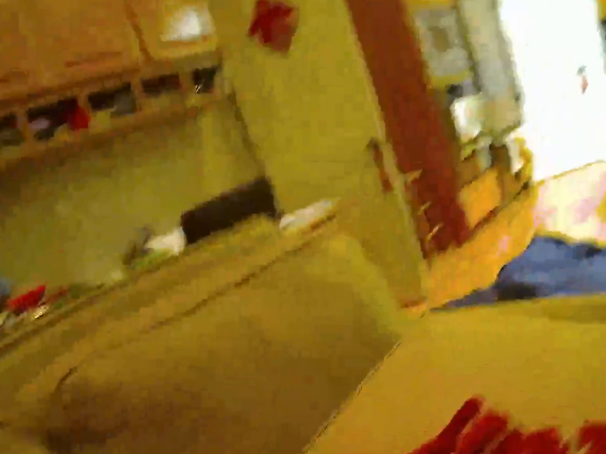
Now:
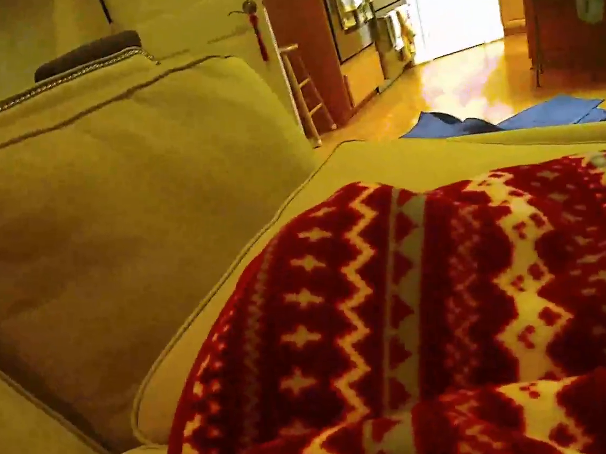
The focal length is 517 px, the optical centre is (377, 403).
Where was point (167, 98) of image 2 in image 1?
[281, 281]
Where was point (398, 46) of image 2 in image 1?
[516, 168]
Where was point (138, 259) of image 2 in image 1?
[241, 430]
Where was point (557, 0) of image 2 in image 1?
out of view
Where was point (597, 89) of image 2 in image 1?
out of view
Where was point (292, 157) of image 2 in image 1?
[383, 328]
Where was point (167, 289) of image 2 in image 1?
out of view
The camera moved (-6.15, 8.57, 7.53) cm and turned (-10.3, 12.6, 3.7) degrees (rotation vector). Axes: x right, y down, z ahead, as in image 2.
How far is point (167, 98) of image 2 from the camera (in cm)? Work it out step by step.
Match in image 1: (281, 281)
Lens distortion: too large to triangulate
Depth: about 61.1 cm
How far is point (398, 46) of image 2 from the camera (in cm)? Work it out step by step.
Match in image 1: (516, 168)
Lens distortion: too large to triangulate
Depth: about 402.7 cm
